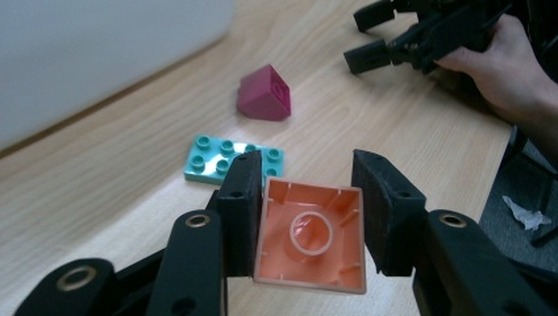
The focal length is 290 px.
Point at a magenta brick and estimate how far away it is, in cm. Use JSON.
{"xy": [263, 94], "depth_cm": 20.7}
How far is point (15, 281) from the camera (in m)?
0.143
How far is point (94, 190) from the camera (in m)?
0.174
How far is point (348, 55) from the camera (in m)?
0.267
